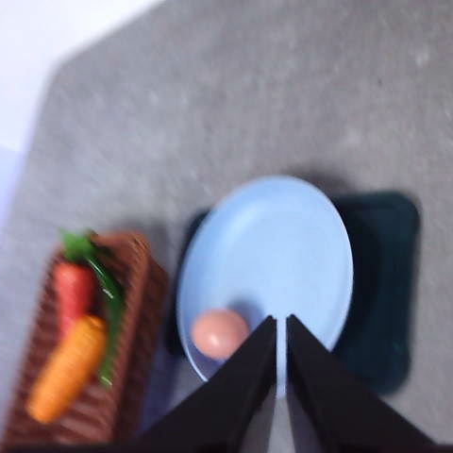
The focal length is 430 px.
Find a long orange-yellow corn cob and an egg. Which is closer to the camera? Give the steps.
Long orange-yellow corn cob: pixel (75, 358), depth ≈ 47.5 cm
Egg: pixel (220, 330), depth ≈ 37.4 cm
Comparison: 37.4 < 47.5
Closer to the camera: egg
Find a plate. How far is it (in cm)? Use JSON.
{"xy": [270, 252], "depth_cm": 40.9}
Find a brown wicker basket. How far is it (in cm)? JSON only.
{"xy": [103, 415], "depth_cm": 41.0}
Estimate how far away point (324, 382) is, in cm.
8.4
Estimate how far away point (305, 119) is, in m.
0.444
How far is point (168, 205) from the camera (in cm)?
54.5
